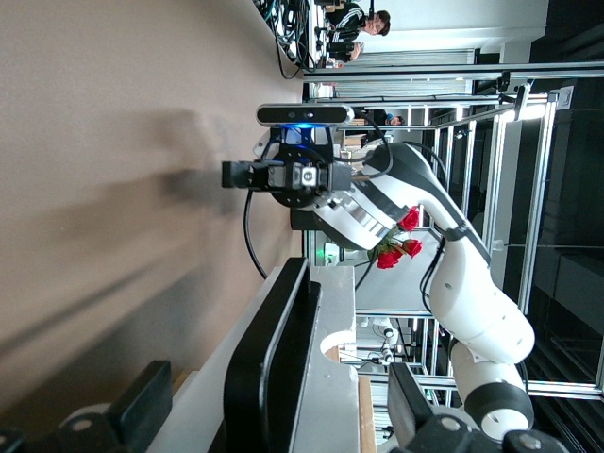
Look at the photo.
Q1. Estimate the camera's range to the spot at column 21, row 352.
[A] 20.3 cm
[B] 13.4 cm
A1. [A] 20.3 cm

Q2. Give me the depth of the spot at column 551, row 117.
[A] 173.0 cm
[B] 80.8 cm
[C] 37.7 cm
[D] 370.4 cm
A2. [A] 173.0 cm

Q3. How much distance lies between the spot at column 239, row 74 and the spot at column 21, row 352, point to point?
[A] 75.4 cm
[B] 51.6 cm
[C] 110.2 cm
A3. [B] 51.6 cm

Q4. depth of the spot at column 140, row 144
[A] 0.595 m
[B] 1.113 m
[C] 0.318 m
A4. [C] 0.318 m

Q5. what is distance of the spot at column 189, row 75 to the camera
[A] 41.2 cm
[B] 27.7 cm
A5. [A] 41.2 cm

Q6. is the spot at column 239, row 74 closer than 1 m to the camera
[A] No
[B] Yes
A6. [B] Yes

